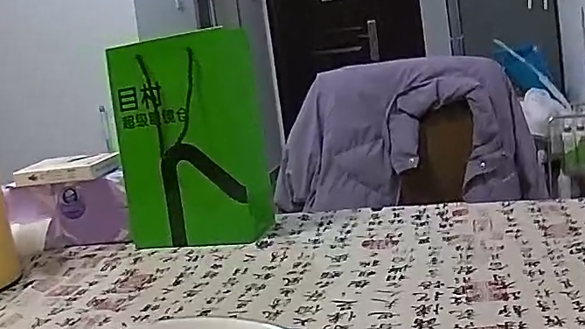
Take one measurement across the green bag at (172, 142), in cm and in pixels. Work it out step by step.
Physical size ≈ 19.2 cm
Opposite edges: (119, 150), (262, 130)
Size in pixels = √((262 − 119)² + (150 − 130)²) = 144 px
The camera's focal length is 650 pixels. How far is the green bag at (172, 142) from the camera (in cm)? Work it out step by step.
Depth = focal length × physical size ÷ size in pixels = 650 × 19.2 ÷ 144 = 86.7 cm
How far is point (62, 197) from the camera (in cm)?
91.6
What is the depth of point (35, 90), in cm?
321.2
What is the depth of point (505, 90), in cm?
134.9
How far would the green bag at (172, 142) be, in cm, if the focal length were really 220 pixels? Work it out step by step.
Depth = focal length × physical size ÷ size in pixels = 220 × 19.2 ÷ 144 = 29.3 cm
